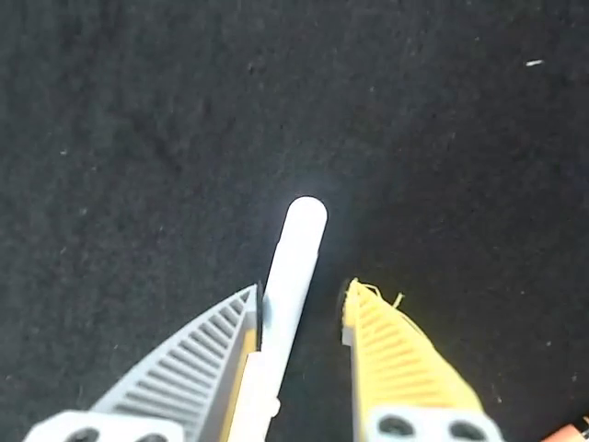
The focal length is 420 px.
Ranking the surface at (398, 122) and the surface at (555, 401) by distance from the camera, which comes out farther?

surface at (555, 401)

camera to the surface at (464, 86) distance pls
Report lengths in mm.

117

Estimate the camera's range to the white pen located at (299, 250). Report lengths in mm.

123

